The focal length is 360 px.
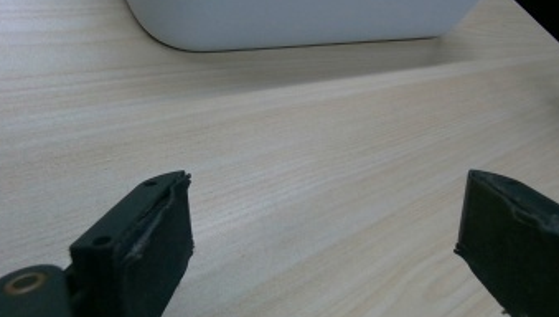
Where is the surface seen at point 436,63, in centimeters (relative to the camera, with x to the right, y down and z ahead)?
(14.2, -8.6, 31.7)

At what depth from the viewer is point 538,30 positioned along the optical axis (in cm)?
52.1

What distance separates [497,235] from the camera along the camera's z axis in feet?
0.260

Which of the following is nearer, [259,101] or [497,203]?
[497,203]

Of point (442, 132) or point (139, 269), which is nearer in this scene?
point (139, 269)

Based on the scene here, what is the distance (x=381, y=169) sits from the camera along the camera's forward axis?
0.210m

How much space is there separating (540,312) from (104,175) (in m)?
0.147

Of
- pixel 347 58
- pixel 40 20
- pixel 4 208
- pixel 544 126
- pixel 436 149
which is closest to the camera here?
pixel 4 208

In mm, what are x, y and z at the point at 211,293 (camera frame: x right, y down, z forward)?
(-25, 51, 136)

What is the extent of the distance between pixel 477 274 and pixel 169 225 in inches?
3.01

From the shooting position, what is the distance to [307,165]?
0.190m

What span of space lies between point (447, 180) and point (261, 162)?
0.129m

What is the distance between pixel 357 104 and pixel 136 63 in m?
0.135

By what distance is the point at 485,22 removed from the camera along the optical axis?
1.438 ft

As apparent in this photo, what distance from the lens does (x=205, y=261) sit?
0.141 metres

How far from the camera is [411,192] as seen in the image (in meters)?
0.209

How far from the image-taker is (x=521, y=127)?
0.314m

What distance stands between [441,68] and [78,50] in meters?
0.281

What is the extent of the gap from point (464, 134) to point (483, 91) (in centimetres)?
8.6

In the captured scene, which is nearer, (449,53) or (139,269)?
(139,269)

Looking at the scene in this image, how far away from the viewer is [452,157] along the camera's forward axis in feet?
0.802

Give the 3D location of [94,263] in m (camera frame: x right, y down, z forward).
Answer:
(-0.032, 0.018, 0.063)

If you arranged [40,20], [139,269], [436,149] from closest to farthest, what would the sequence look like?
[139,269], [40,20], [436,149]
